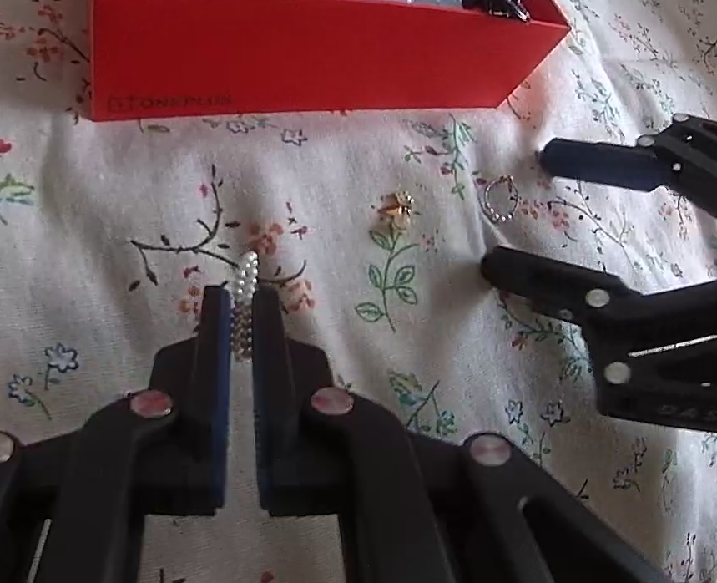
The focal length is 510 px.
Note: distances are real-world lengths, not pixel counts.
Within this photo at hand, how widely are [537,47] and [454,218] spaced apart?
0.08 m

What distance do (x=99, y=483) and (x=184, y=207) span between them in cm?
10.3

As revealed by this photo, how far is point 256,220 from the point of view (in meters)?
0.15

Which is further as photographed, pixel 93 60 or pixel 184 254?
pixel 184 254

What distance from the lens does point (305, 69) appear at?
0.497ft

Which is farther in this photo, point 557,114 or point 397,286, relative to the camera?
point 557,114

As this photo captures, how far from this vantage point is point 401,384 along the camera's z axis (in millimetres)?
162

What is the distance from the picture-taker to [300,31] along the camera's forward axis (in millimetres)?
133

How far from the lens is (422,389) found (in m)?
0.17

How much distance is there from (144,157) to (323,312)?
0.07 metres

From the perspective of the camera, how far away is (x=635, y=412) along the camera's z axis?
0.14m

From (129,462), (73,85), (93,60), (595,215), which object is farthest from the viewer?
(595,215)

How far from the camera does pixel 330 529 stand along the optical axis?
13.7 centimetres

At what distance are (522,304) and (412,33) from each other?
106 mm

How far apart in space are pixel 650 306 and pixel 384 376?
87 millimetres

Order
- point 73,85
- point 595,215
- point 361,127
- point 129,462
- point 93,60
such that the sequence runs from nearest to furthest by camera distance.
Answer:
point 129,462
point 93,60
point 73,85
point 361,127
point 595,215

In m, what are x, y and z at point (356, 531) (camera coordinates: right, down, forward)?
(0.001, 0.030, 0.060)

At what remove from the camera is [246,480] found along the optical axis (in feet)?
0.43

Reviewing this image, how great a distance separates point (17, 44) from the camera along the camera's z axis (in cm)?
12.9

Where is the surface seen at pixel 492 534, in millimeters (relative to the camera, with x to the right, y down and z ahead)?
(19, 32, 61)

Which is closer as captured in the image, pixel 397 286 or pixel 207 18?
pixel 207 18

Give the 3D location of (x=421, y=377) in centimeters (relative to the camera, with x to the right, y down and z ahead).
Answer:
(2.1, 2.8, 16.6)

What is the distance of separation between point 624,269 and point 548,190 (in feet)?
0.18
